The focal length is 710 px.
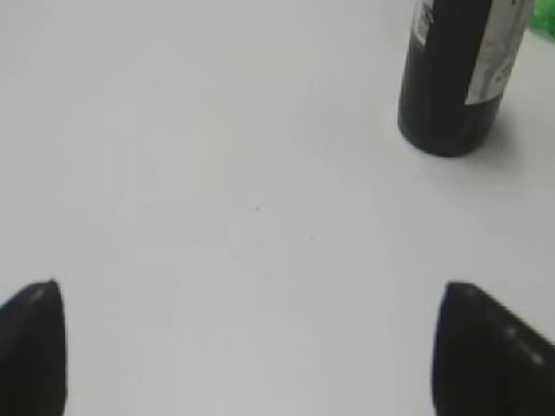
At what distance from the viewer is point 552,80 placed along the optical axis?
480 mm

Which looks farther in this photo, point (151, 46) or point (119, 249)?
point (151, 46)

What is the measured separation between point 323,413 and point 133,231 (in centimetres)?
14.4

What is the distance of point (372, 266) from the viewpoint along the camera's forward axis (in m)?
0.389

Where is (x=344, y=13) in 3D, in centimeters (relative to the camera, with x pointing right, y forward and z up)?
(5.0, 52.5, 14.5)

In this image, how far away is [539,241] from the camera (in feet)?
1.313

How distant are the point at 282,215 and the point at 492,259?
0.115m

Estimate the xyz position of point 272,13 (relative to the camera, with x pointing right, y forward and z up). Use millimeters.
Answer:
(-4, 525, 146)

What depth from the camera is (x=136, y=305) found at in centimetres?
37.3

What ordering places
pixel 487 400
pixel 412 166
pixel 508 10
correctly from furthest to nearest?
pixel 412 166, pixel 508 10, pixel 487 400

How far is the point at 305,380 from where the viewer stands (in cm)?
35.0

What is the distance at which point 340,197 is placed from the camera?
1.371 ft

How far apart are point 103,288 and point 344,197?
0.146 metres

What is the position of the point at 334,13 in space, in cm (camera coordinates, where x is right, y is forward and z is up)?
(4.3, 52.5, 14.6)

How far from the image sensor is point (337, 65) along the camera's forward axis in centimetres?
48.9

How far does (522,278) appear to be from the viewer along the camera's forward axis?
38.6 centimetres

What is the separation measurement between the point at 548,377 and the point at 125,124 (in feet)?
1.287

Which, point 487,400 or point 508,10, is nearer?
point 487,400

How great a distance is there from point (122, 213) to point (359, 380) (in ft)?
0.531

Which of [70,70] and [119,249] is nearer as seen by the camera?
[119,249]

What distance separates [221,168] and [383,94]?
123 mm

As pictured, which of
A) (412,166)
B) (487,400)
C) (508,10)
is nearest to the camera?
(487,400)

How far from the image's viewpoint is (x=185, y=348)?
0.359m
